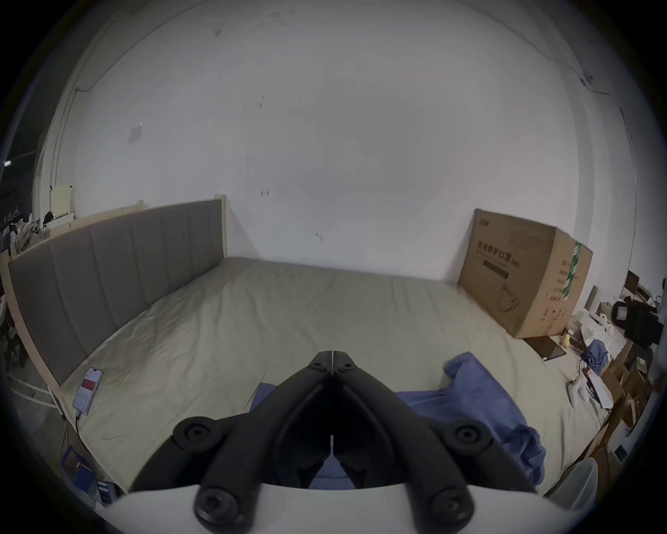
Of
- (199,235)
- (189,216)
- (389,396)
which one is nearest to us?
(389,396)

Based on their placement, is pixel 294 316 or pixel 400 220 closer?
pixel 294 316

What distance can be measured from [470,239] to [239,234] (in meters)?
1.418

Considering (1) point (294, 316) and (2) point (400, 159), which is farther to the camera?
(2) point (400, 159)

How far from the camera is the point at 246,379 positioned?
0.374 m

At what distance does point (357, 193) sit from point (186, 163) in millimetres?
1134

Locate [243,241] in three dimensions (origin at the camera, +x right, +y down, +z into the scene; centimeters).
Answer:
(-54.8, -15.9, 111.5)

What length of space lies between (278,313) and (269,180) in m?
0.747

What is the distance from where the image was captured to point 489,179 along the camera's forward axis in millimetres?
897

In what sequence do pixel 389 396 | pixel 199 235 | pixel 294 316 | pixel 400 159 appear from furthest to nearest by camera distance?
1. pixel 400 159
2. pixel 199 235
3. pixel 294 316
4. pixel 389 396

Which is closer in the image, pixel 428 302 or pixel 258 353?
pixel 258 353

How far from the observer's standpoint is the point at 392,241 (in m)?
1.078

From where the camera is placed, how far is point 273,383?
0.379 meters

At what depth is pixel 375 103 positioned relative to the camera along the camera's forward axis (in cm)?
81.2

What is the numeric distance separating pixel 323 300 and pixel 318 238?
1.447 ft

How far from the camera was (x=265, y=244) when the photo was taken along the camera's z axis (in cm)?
111.6

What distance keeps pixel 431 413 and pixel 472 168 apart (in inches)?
48.72

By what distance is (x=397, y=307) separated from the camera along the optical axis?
0.762 meters

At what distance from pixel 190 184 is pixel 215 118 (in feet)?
1.514

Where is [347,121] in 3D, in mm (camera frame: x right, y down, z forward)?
(75, -779, 860)

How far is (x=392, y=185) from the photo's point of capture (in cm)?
97.2

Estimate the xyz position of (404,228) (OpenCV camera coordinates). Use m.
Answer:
(0.396, -0.223, 1.049)

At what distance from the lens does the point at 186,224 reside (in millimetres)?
711
